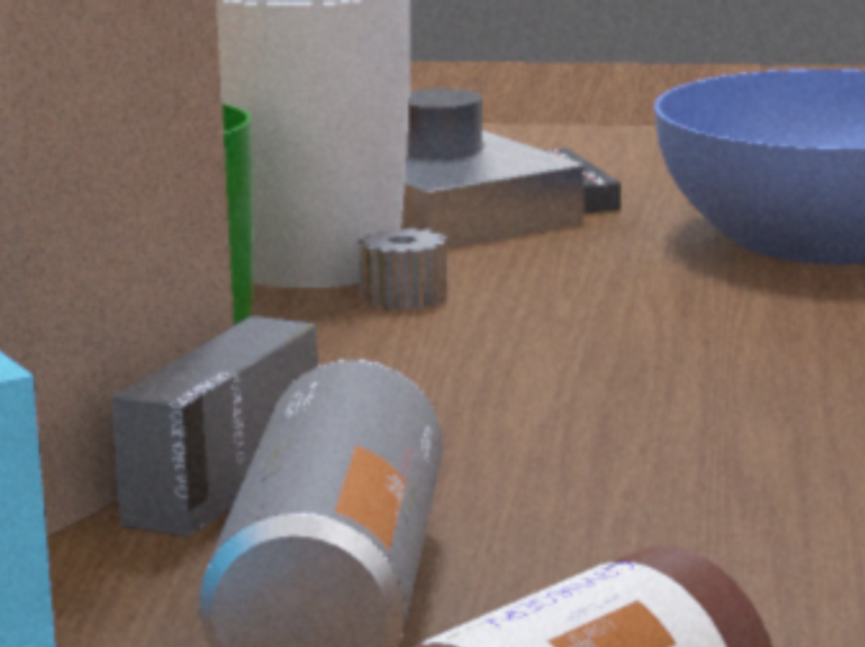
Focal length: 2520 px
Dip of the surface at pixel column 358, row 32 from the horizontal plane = 89°
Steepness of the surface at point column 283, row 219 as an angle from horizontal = 84°
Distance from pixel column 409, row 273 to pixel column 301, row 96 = 8 centimeters
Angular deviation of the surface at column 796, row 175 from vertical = 10°
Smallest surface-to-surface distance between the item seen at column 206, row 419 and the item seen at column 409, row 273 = 15 centimeters
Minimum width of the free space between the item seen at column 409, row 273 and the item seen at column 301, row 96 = 1 centimeter
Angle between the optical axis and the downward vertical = 73°
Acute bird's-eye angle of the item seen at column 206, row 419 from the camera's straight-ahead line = 25°
